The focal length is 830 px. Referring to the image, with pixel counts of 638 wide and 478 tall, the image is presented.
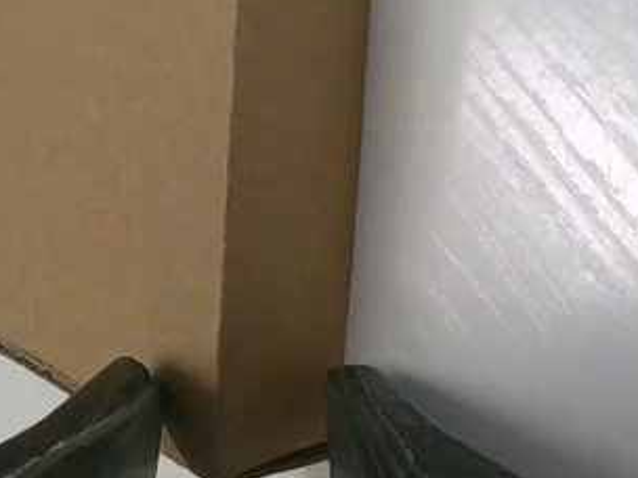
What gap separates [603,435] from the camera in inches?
4.85

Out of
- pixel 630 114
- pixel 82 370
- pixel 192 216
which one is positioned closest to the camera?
pixel 630 114

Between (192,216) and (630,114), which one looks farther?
(192,216)

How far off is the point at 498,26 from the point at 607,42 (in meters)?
0.018

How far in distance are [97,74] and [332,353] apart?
0.224 ft

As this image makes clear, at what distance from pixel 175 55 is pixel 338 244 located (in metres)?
0.043

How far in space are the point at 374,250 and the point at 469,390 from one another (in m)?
0.030

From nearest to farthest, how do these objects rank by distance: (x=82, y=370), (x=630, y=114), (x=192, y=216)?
(x=630, y=114), (x=192, y=216), (x=82, y=370)

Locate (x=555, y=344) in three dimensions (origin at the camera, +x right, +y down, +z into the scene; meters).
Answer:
(0.036, 0.016, 0.127)

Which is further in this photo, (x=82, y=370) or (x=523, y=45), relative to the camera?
(x=82, y=370)

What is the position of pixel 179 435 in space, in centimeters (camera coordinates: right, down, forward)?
(-2.5, 3.5, 14.5)

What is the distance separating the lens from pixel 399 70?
14.4 centimetres

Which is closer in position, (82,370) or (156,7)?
(156,7)

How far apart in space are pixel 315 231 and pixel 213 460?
0.043 m

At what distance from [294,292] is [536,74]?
53mm

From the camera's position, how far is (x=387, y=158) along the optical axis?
147 mm

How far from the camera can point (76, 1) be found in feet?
0.514

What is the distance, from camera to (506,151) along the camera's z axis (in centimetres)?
13.1

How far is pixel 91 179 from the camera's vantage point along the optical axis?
0.521ft

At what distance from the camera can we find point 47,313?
17.8 centimetres

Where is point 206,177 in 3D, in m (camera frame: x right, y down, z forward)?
(-0.018, -0.010, 0.134)

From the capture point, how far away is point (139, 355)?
0.503ft

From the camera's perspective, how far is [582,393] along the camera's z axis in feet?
0.410
